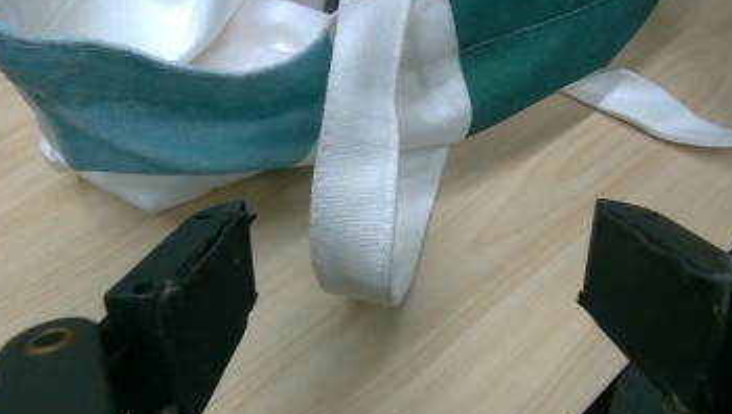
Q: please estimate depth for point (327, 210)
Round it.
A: 12 cm
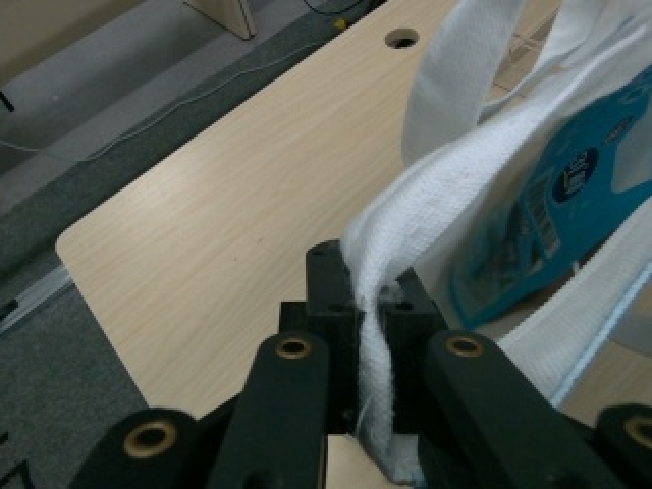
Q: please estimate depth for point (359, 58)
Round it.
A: 63 cm
